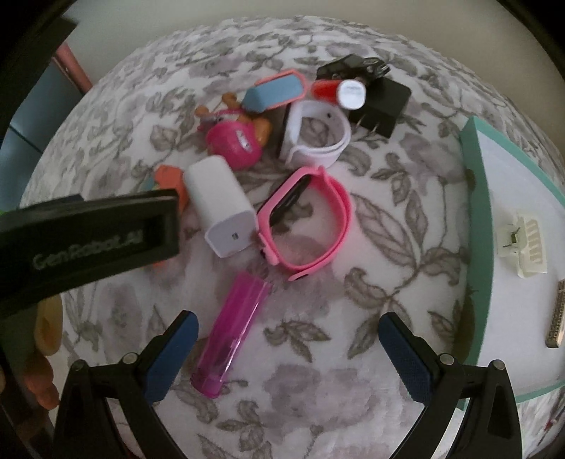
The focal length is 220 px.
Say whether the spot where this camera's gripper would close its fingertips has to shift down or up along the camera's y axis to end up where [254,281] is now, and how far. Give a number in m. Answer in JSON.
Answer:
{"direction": "up", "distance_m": 0.018}

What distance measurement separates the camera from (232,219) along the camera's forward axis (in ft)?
0.317

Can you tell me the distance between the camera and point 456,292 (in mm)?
112

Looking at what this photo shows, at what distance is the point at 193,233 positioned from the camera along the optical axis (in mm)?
138

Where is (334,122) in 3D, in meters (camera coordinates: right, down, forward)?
(0.037, -0.097, 0.143)

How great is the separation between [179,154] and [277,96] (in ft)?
0.330

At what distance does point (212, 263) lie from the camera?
0.432 ft

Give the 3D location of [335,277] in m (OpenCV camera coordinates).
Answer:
(0.028, 0.017, 0.123)

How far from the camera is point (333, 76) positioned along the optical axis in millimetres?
140

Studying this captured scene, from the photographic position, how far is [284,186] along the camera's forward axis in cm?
11.9

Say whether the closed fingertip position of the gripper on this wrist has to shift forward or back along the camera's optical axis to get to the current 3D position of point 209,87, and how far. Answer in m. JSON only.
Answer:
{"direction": "forward", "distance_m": 0.055}

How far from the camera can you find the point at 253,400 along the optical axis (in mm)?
108

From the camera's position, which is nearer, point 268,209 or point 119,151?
point 268,209

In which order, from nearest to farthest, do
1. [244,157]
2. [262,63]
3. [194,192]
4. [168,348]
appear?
[168,348]
[194,192]
[244,157]
[262,63]

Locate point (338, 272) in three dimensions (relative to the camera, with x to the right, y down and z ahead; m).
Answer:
(0.031, 0.014, 0.124)

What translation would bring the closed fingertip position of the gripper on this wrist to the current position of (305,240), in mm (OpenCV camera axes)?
(10, -42, 1)

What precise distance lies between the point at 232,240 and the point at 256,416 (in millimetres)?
109

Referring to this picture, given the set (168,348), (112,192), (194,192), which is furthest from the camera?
(112,192)

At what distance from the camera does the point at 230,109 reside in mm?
138

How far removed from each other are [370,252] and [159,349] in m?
0.122

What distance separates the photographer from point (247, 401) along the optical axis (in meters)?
0.108

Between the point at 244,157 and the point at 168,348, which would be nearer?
the point at 168,348

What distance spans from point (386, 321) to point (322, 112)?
15.3 cm

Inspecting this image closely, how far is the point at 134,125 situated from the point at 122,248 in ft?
0.744

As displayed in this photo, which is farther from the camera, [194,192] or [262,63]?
[262,63]

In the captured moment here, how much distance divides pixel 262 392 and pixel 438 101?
1.026 ft

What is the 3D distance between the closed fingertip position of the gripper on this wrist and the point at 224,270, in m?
0.045
